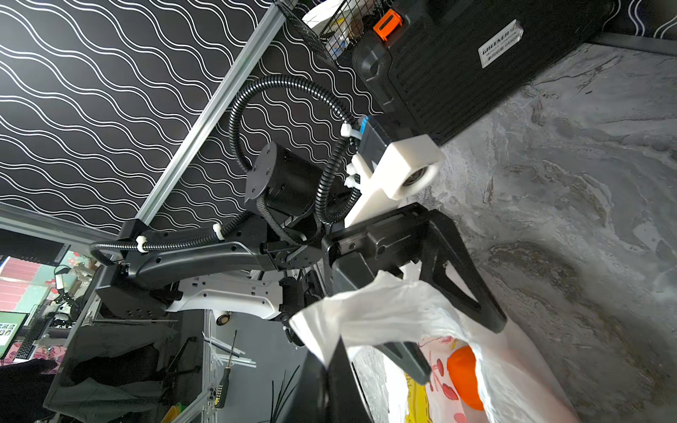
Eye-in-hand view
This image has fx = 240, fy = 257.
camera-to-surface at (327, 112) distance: 62.2 cm.
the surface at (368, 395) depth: 45.1 cm.
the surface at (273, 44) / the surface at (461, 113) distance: 41.2 cm.
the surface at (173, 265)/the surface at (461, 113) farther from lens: The surface at (461, 113).
